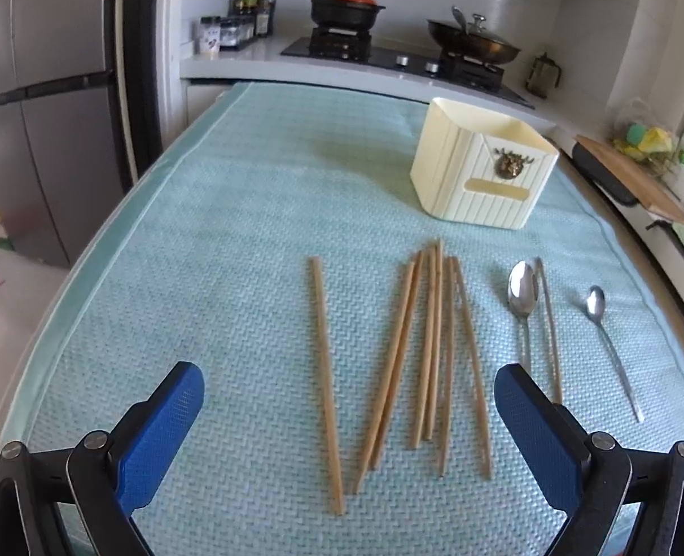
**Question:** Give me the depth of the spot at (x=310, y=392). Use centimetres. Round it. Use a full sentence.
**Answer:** The depth of the spot at (x=310, y=392) is 24 cm.

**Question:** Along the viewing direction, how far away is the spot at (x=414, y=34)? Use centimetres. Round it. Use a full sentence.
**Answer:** The estimated depth of the spot at (x=414, y=34) from the camera is 108 cm.

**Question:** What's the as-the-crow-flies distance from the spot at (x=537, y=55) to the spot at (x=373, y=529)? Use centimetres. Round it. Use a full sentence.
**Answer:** Going straight from the spot at (x=537, y=55) to the spot at (x=373, y=529) covers 161 cm.

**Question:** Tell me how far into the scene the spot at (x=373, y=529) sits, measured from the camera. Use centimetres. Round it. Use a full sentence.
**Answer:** In this image, the depth of the spot at (x=373, y=529) is roughly 18 cm.

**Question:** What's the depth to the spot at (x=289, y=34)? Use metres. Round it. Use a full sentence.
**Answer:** In camera coordinates, the spot at (x=289, y=34) has a depth of 1.08 m.

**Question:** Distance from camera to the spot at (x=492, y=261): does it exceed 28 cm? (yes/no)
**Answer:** Yes

